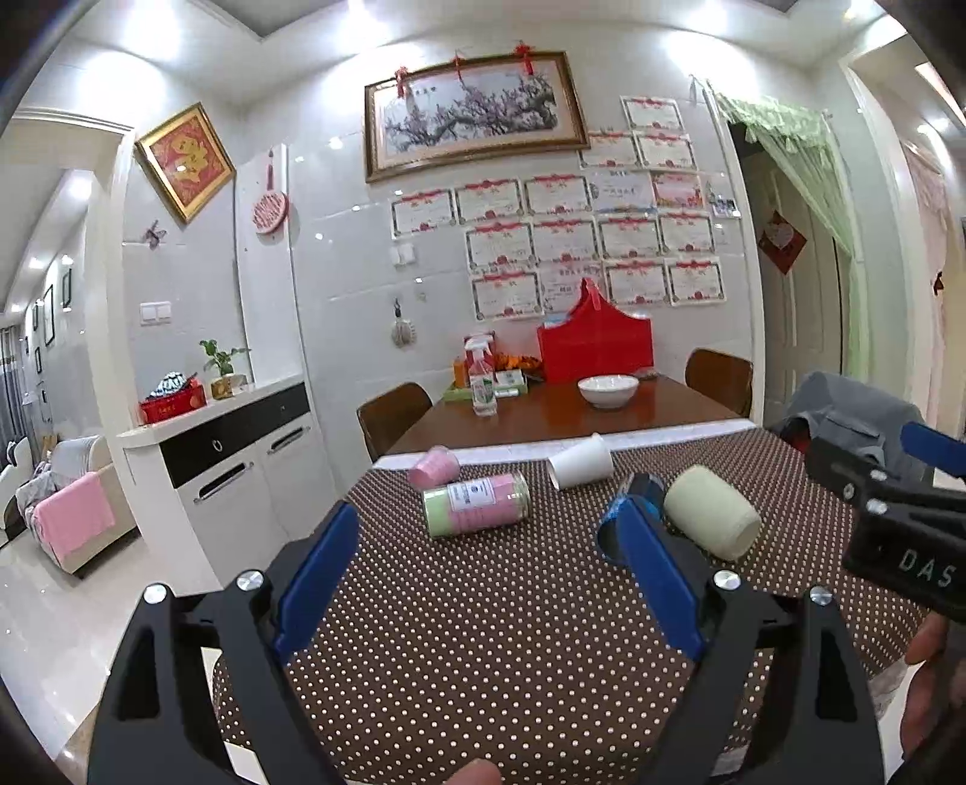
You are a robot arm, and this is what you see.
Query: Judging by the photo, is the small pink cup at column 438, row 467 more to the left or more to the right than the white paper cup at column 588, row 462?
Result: Left
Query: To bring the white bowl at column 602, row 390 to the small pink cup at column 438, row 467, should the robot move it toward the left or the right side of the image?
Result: Left
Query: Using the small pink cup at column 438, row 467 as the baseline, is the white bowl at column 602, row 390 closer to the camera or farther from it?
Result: Farther
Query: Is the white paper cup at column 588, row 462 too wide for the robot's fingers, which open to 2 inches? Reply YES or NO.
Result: YES
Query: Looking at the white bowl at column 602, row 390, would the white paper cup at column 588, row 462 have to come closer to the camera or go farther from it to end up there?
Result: Farther
